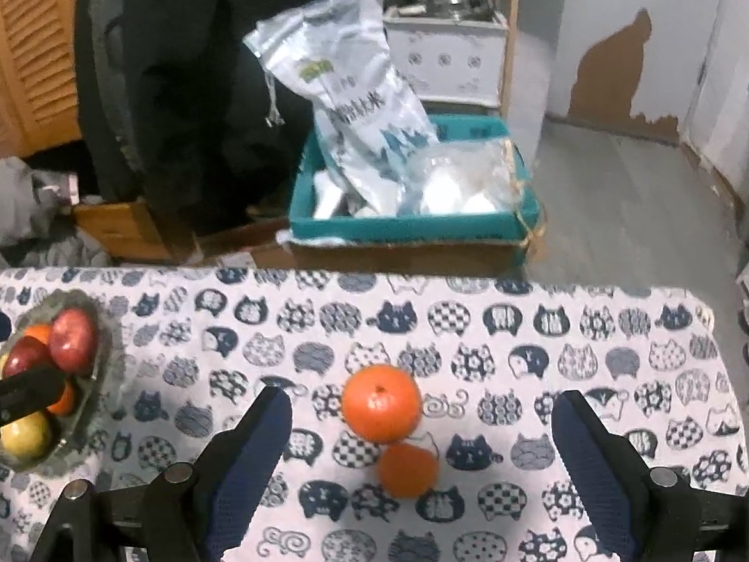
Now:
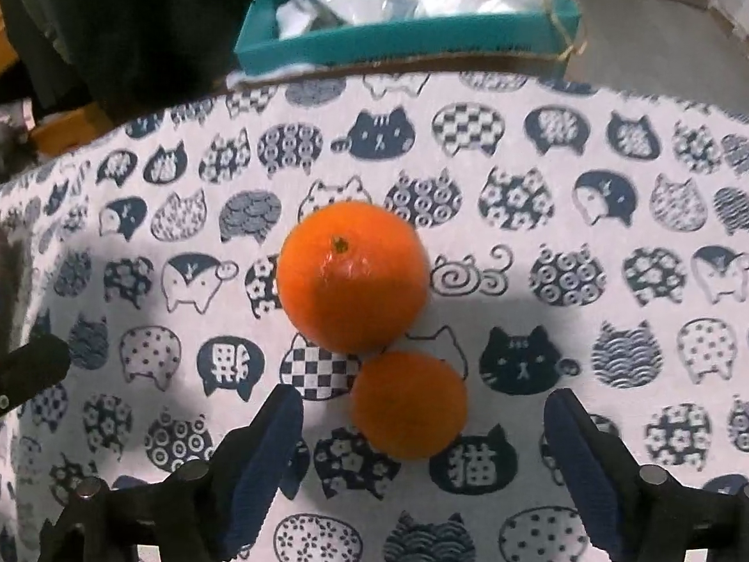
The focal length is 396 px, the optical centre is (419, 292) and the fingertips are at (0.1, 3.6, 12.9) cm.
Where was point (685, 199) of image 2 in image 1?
[582, 359]
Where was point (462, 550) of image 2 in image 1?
[433, 552]
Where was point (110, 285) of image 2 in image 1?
[215, 386]
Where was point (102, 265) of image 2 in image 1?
[207, 371]
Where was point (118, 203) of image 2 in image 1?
[215, 329]
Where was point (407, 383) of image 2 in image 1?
[408, 458]
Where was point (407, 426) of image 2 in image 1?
[405, 483]
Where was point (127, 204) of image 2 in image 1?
[222, 332]
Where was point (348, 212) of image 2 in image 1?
[383, 371]
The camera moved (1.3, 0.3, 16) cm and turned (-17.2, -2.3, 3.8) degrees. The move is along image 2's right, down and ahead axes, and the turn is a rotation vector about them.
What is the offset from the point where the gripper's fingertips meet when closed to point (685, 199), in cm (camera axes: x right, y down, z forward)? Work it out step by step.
Same point in image 1: (582, 359)
Lens distortion: too large to triangulate
Estimated depth ~ 19.6 cm
Right of the camera ~ 16.1 cm
Down from the camera ~ -5.6 cm
From the fingertips = (right, down, depth) - fingertips = (16.1, -5.6, 19.6) - (0.1, 3.6, 12.9) = (16.0, -9.2, 6.7) cm
Between the fingers? no
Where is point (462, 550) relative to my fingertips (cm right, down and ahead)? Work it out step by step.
Same point in image 1: (433, 552)
Lens distortion: too large to triangulate
Estimated depth ~ 14.5 cm
Right of the camera ~ 1.9 cm
Down from the camera ~ 11.3 cm
From the fingertips = (right, down, depth) - fingertips = (1.9, 11.3, 14.5) - (0.1, 3.6, 12.9) = (1.8, 7.7, 1.6) cm
Between the fingers? no
